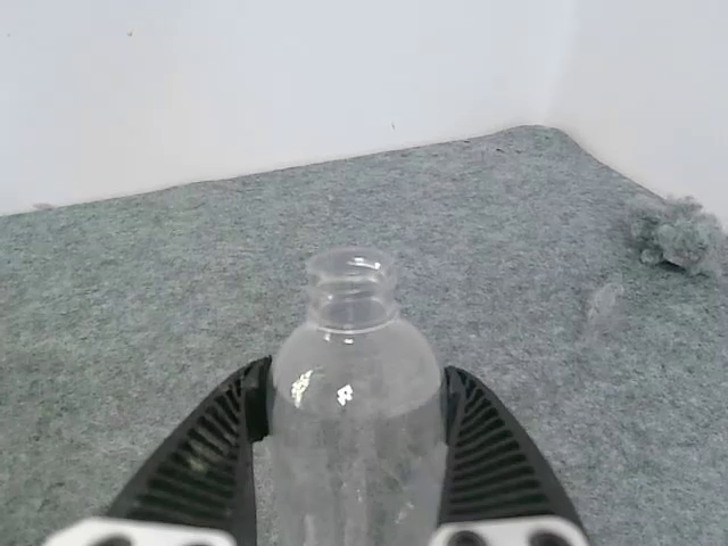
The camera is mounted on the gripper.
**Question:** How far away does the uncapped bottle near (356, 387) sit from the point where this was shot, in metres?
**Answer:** 0.117 m

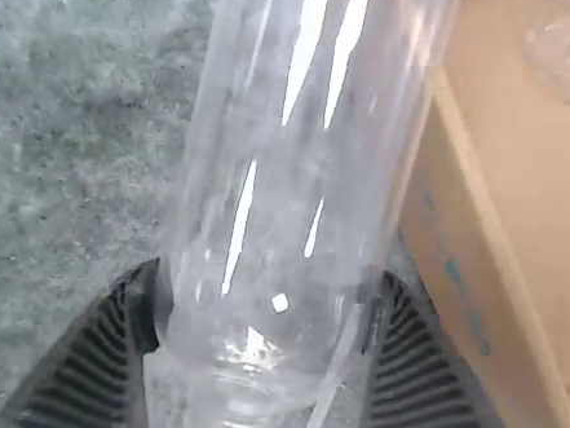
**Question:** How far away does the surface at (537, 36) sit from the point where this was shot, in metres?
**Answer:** 0.221 m

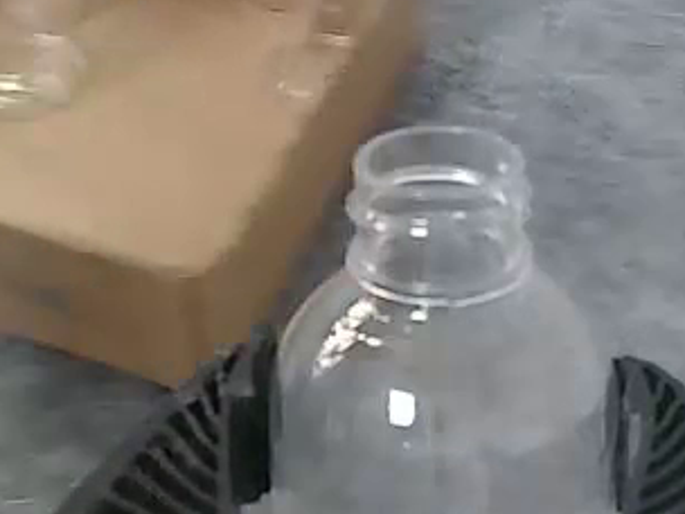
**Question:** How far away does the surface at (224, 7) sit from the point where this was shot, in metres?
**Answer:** 0.440 m

